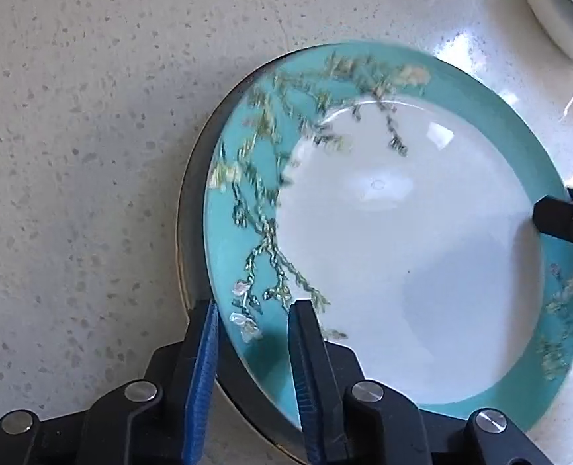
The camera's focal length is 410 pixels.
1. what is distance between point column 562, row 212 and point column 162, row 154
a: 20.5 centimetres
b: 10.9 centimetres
a: 20.5 centimetres
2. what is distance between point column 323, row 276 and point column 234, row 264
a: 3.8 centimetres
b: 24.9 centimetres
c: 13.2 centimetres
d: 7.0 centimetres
a: 3.8 centimetres
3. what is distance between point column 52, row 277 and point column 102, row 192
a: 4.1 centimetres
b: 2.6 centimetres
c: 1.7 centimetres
a: 4.1 centimetres
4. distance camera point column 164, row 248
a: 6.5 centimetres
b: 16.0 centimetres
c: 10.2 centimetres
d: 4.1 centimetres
b: 16.0 centimetres
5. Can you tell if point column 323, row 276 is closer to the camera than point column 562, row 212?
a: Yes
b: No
a: Yes
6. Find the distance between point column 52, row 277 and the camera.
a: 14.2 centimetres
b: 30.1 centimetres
a: 14.2 centimetres
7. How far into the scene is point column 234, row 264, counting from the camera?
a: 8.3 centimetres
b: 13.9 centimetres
b: 13.9 centimetres
